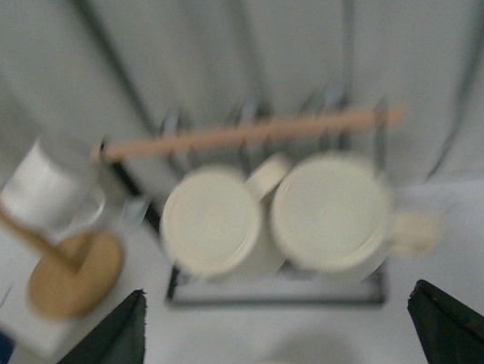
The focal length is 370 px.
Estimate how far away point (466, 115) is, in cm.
32.8
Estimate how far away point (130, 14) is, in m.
0.260
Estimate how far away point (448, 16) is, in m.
0.252
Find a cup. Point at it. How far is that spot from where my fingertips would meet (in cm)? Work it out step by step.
Where the fingertips would meet: at (261, 292), depth ≈ 10.0 cm
Cup: at (215, 220), depth ≈ 23.1 cm
Ahead = object depth - fingertip depth = 23.1 - 10.0 = 13.1 cm
Right of the fingertips ≈ -1.9 cm
Down from the fingertips ≈ -1.6 cm
Distance = sqrt(ahead^2 + right^2 + down^2) = sqrt(13.1^2 + (-1.9)^2 + (-1.6)^2) = 13.3 cm
